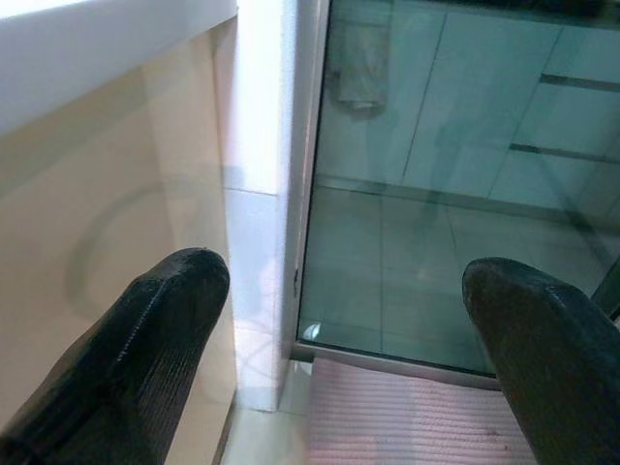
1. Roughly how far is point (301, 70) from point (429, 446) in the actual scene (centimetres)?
79
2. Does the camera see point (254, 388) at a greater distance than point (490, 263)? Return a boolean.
True
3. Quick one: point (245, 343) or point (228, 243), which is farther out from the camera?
point (245, 343)
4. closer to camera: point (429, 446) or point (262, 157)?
point (262, 157)
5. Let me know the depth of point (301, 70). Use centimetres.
43
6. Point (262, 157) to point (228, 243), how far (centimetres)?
14
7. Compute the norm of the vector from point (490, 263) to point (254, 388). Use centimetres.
80
